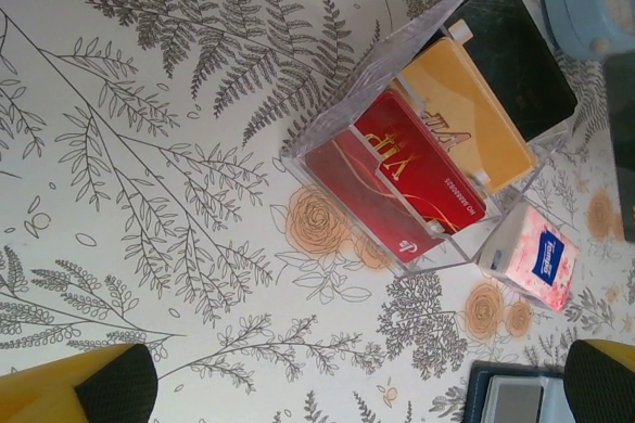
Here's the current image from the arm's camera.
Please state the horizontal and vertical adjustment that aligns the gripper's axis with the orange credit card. 5.7 centimetres right, 1.5 centimetres up
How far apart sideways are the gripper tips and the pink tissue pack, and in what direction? 11.9 centimetres right
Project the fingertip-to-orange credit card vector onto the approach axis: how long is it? 14.2 centimetres
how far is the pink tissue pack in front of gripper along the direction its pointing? 16.8 centimetres
